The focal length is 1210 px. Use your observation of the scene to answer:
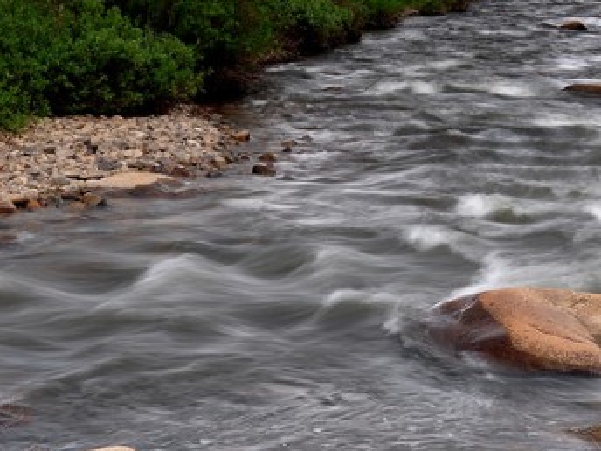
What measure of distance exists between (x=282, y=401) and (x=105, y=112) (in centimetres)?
1065

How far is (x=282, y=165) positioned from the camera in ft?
51.6

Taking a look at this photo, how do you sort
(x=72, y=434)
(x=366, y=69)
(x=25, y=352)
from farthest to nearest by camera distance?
(x=366, y=69) → (x=25, y=352) → (x=72, y=434)

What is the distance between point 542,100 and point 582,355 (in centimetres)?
1313

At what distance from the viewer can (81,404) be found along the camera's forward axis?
26.2 feet

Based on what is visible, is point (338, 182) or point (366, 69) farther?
point (366, 69)

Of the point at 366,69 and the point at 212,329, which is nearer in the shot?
the point at 212,329

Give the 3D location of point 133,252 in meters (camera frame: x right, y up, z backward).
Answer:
(-1.59, -0.25, -11.65)

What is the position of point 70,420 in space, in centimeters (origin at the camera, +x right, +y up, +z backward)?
(-142, -120, -767)

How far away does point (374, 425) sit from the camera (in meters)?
7.44

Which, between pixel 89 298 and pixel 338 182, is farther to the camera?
pixel 338 182

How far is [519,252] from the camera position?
39.1 feet

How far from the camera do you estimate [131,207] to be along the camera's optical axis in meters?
13.3

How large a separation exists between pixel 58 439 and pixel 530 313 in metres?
3.47

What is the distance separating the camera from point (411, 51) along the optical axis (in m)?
27.5

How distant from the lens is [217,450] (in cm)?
710

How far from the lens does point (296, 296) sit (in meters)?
10.6

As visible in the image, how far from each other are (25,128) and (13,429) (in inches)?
362

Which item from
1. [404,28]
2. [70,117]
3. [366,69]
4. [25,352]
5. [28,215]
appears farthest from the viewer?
[404,28]

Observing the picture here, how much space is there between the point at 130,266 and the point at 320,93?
1079cm

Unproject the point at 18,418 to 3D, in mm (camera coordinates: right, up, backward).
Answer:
(-1744, -1189, -7674)

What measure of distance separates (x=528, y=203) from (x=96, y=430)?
7.73m

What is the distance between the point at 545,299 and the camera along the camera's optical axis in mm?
9152
